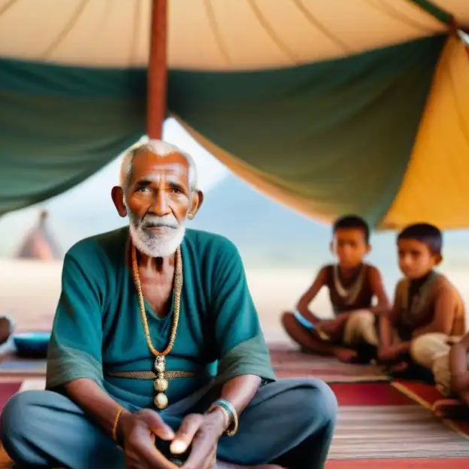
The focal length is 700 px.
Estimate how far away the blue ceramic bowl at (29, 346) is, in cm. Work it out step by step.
Edges: (12, 343), (49, 343)
Real size ≈ 23.8 cm
Size in the image = 49 - 12 = 37 px
Depth = focal length × real size / size in the image = 700 × 23.8 / 37 = 450.3 cm
